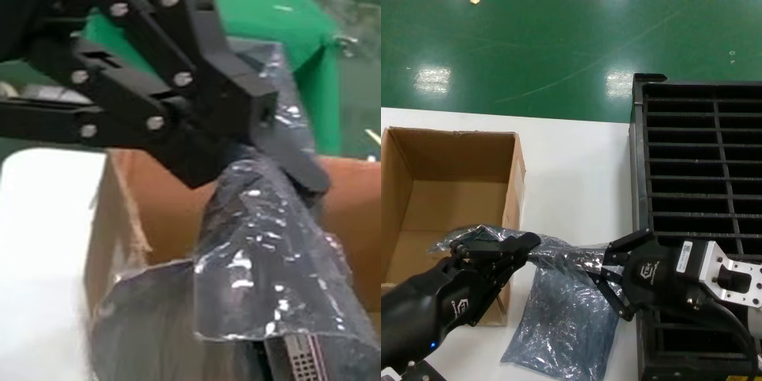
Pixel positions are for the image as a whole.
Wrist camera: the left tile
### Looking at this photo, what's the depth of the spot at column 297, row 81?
151.0 cm

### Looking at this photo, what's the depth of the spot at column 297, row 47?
146.4 cm

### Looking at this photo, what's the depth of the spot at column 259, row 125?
20.2 cm

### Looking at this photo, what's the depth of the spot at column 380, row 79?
362.2 cm

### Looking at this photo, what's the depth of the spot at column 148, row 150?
21.1 cm

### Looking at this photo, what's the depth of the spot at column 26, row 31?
21.5 cm

